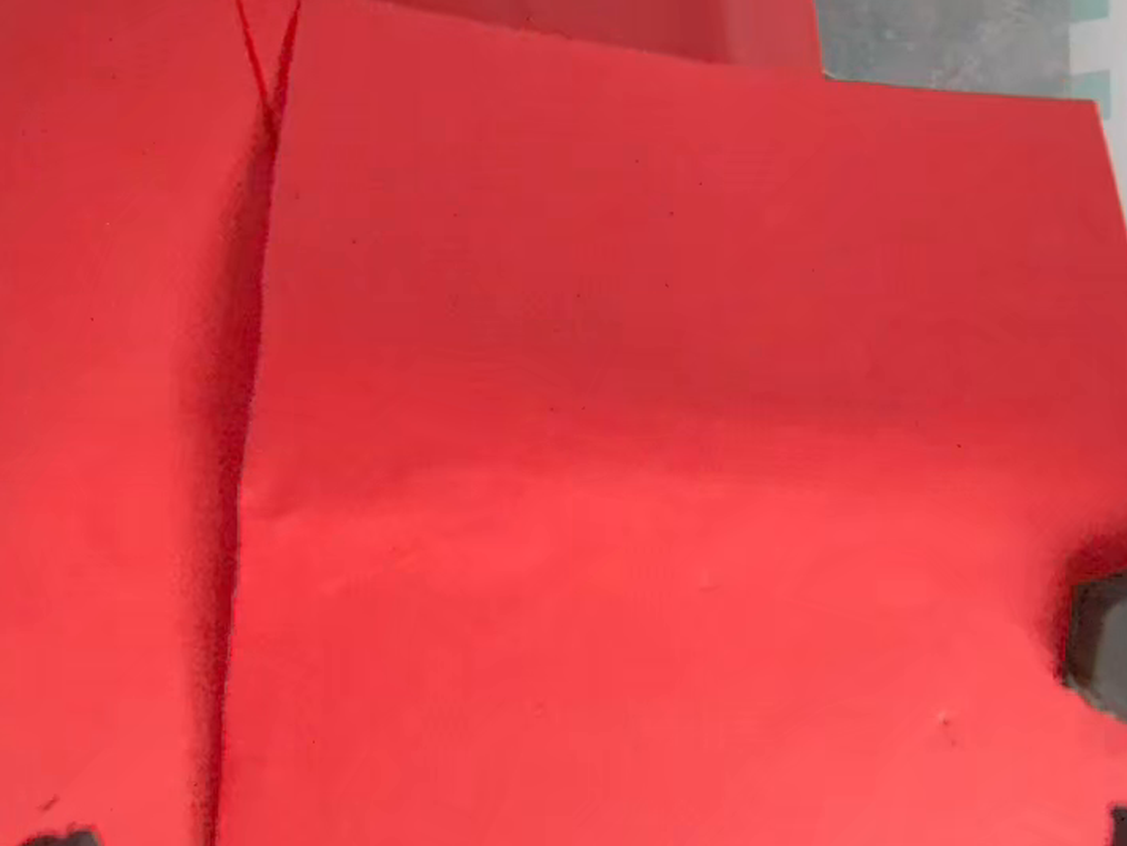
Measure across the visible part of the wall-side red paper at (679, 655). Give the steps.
Physical span ~ 12.8 cm
Opposite edges: (235, 634), (1054, 674)
Span in the image = sqrt((1054 - 235)**2 + (674 - 634)**2) = 820 px
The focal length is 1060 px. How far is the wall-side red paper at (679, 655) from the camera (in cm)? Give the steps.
Depth = focal length * physical span / span in the image = 1060 * 12.8 / 820 = 16.5 cm
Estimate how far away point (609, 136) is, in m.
0.180
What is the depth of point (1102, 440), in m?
0.168
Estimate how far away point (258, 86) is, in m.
0.169
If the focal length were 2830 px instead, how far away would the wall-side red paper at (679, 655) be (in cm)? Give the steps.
Depth = focal length * physical span / span in the image = 2830 * 12.8 / 820 = 44.2 cm
